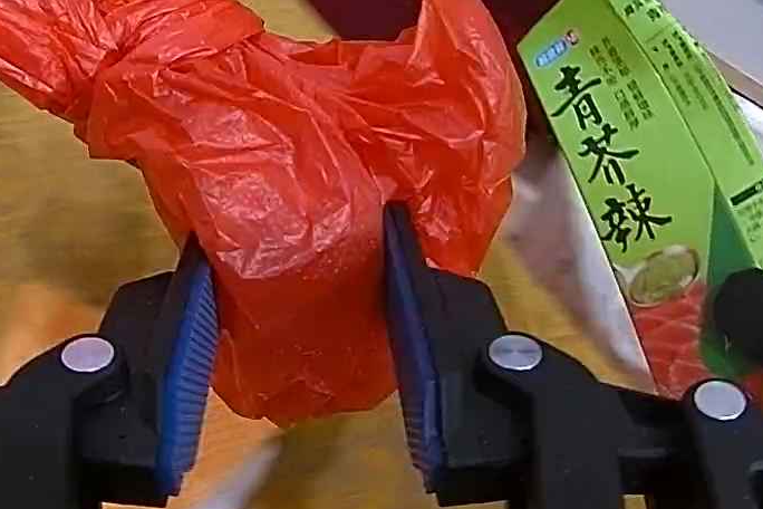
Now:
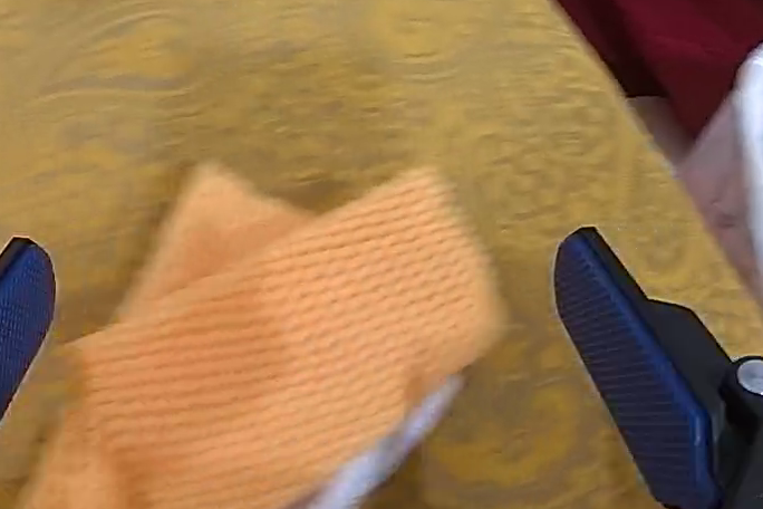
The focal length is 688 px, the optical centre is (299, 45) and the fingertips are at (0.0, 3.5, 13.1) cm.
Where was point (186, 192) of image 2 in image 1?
[20, 307]
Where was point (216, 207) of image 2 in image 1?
[48, 317]
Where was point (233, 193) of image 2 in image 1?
[62, 305]
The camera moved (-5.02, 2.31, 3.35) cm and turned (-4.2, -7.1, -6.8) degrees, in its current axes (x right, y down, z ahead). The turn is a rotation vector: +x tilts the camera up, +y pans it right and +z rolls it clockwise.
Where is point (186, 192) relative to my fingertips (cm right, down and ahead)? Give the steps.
In image 1: (20, 307)
Lens distortion: too large to triangulate
Depth by eye ≈ 23.0 cm
Right of the camera ≈ -3.9 cm
Down from the camera ≈ 5.1 cm
From the fingertips = (right, down, depth) - fingertips = (-3.9, 5.1, 23.0) - (0.0, 3.5, 13.1) = (-3.9, 1.6, 9.9) cm
Between the fingers? no
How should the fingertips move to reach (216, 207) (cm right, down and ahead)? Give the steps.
In image 1: (48, 317)
Lens distortion: too large to triangulate
Depth by eye ≈ 22.9 cm
Right of the camera = (x - centre x) * depth / focal length = (216 - 299) * 22.9 / 688 = -2.8 cm
Down from the camera = (y - centre y) * depth / focal length = (207 - 45) * 22.9 / 688 = 5.4 cm
From the fingertips = (right, down, depth) - fingertips = (-2.8, 5.4, 22.9) - (0.0, 3.5, 13.1) = (-2.8, 1.9, 9.8) cm
Between the fingers? no
